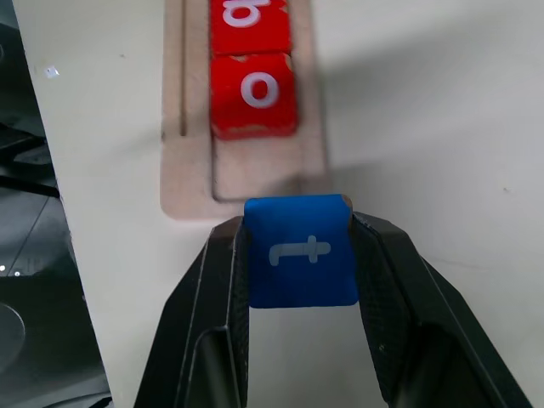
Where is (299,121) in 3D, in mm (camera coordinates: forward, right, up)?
(130, 12, 32)

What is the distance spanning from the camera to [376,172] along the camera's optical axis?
129mm

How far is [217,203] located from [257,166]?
2.0cm

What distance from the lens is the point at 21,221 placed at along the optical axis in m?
0.777

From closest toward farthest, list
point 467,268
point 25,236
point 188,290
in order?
point 188,290 < point 467,268 < point 25,236

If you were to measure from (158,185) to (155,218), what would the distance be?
0.013 m

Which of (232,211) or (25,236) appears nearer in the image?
(232,211)

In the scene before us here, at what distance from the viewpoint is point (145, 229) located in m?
0.127

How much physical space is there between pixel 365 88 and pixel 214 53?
2.44 inches

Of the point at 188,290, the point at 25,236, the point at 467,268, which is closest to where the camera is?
the point at 188,290

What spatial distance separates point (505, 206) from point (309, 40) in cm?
10.1

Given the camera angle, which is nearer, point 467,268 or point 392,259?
point 392,259

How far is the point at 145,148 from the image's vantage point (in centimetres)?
13.3

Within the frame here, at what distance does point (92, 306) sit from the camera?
12.2 cm

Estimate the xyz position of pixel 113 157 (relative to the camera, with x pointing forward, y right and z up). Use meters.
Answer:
(0.133, -0.062, 0.018)

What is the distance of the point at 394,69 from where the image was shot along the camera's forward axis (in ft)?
0.456

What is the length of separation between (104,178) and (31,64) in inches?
2.55

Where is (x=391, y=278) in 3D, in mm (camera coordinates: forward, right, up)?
(66, 24, -15)

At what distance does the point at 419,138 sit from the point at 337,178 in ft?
0.124

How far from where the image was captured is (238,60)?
12.9cm

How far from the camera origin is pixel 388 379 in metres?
0.069

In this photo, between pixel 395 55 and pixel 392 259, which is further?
pixel 395 55

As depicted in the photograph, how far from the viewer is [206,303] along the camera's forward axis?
0.205 ft
